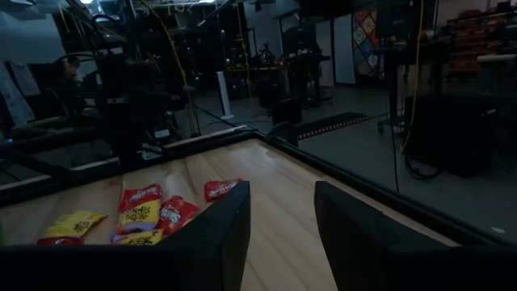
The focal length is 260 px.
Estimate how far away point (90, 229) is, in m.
0.449
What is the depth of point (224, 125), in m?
4.411
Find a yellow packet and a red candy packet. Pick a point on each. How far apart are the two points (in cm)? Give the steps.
Yellow packet: at (148, 238), depth ≈ 38.8 cm
Red candy packet: at (178, 210), depth ≈ 43.9 cm
Gap across the image ≈ 4.2 cm
Depth gap = 43.9 − 38.8 = 5.1 cm
Distance = √(gap across the image² + depth gap²) = √(4.2² + 5.1²) = 6.6 cm
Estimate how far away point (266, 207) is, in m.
0.445
